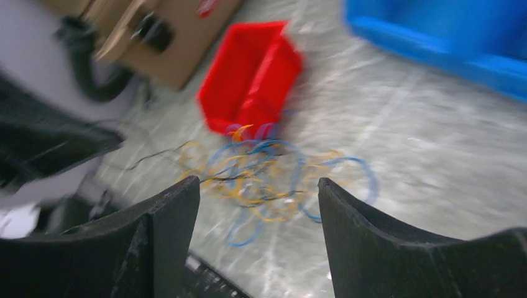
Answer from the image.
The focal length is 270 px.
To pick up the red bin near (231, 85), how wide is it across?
Roughly 0.132m
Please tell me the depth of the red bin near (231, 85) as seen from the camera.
Roughly 0.468m
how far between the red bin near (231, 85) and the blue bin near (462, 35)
Roughly 0.329m
